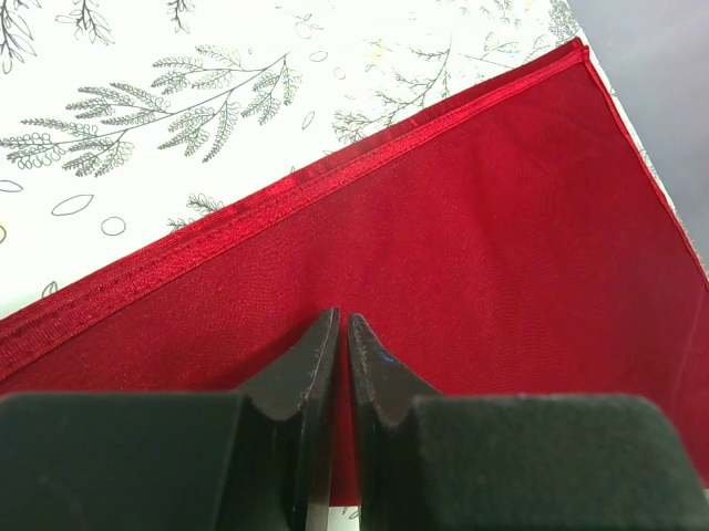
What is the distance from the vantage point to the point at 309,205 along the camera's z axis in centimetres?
16.1

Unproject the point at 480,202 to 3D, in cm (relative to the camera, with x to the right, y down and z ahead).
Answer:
(6.9, -3.4, 22.4)

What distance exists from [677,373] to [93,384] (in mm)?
360

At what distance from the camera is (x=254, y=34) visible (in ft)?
0.549

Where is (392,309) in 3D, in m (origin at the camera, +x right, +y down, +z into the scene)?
(0.019, 0.016, 0.174)

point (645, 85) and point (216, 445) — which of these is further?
point (645, 85)

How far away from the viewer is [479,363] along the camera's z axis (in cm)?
19.8

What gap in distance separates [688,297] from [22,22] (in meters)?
0.445

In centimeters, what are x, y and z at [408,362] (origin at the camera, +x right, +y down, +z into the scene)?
(2.5, 3.7, 17.4)

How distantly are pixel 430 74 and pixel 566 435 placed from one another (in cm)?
22.6

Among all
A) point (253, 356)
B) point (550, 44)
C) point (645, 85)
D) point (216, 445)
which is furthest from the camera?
point (645, 85)

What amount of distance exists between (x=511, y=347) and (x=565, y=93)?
207 mm

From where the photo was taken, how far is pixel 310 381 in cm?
8.9

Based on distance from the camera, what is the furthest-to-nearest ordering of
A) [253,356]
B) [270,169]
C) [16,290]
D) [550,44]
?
[550,44]
[270,169]
[253,356]
[16,290]

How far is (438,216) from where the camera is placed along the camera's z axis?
0.666 ft

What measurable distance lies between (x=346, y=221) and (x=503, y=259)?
10.0cm

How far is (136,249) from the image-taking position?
124 mm

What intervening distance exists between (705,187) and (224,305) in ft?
1.540

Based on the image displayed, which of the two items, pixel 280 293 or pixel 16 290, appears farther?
pixel 280 293

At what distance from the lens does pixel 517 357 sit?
0.706 feet

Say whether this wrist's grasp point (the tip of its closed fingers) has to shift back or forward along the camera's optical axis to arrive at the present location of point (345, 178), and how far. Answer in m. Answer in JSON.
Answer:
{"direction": "forward", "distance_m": 0.025}

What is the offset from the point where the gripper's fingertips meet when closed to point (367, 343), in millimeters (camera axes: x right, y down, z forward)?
(7, 1, -38)

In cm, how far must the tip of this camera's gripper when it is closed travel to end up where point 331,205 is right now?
4.6

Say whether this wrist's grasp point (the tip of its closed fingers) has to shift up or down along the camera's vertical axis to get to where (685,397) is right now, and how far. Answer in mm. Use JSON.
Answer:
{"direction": "down", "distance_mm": 72}

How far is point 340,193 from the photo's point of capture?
0.172 m

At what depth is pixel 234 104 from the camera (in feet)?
0.508

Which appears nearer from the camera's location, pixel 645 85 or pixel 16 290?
pixel 16 290
